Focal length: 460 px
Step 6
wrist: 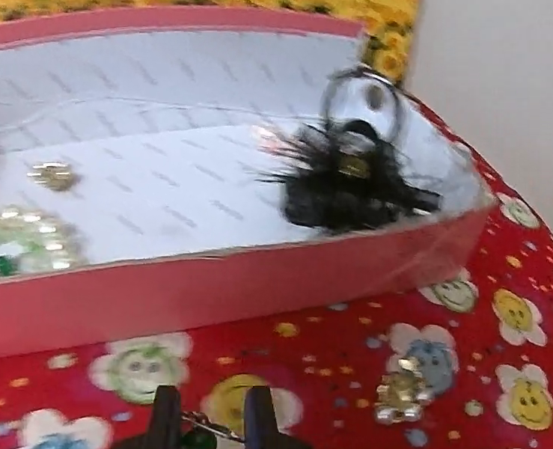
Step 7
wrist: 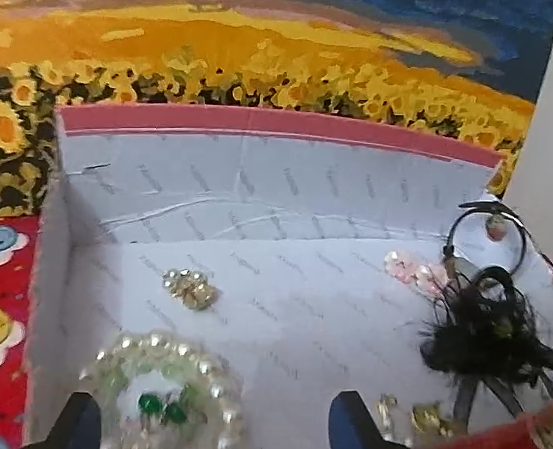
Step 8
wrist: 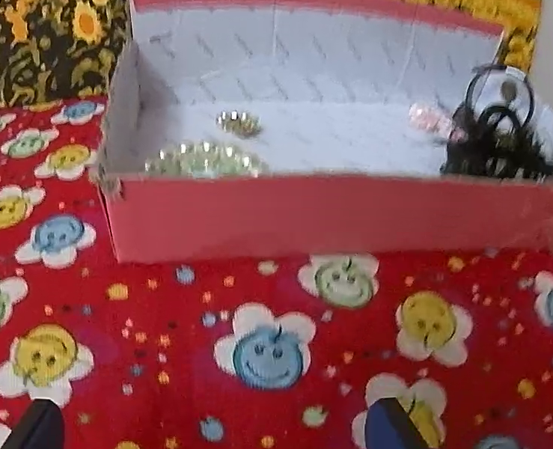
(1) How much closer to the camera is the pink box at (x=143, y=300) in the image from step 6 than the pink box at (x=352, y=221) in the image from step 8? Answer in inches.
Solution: 1.5
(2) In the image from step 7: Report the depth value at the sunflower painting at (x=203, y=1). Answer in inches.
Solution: 9.2
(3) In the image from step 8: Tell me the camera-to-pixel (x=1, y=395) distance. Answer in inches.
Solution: 5.5
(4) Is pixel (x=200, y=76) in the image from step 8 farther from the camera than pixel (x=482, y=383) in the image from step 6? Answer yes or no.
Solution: Yes.
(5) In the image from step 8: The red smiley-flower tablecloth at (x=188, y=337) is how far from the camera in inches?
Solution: 6.7
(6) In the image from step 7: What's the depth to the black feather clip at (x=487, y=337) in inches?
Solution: 8.3
